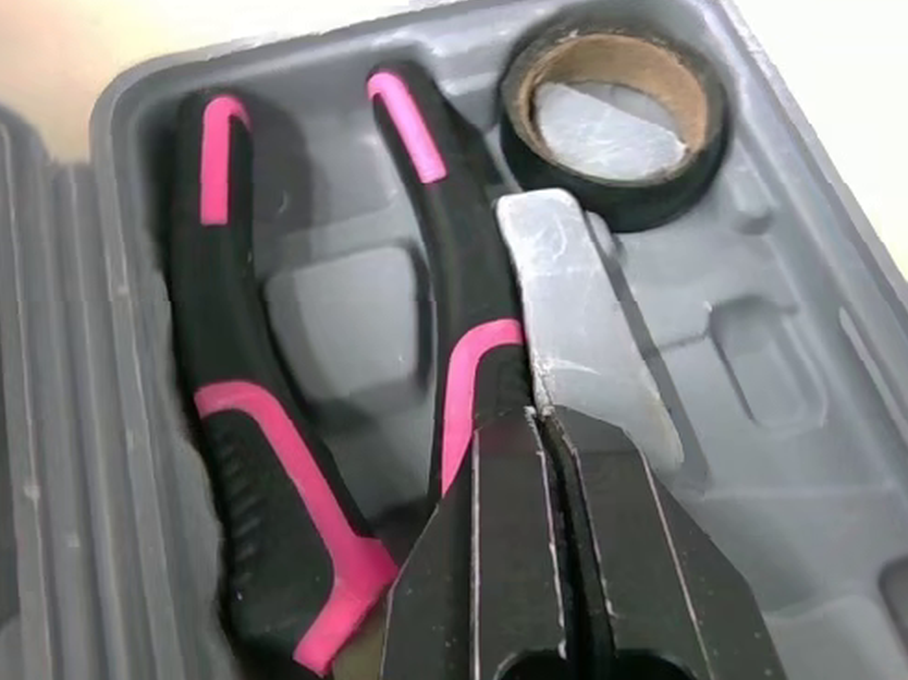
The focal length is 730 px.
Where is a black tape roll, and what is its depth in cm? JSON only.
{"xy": [616, 122], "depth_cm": 13.1}
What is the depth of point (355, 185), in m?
0.129
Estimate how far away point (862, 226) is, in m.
0.116
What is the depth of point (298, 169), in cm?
13.0
